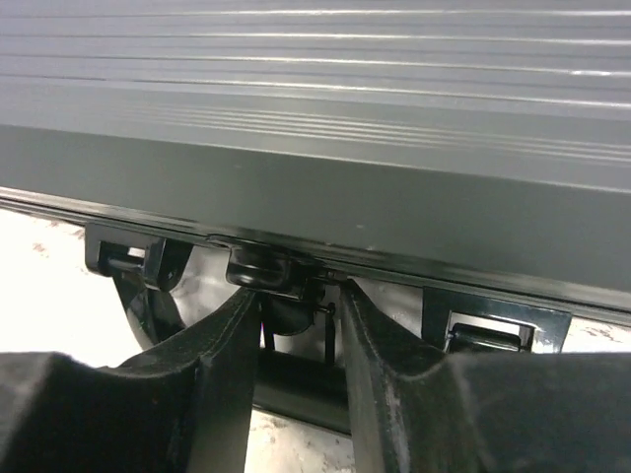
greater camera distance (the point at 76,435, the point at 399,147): the point at 399,147
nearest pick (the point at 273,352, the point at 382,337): the point at 382,337
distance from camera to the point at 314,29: 9.1 centimeters
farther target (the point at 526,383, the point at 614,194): the point at 614,194
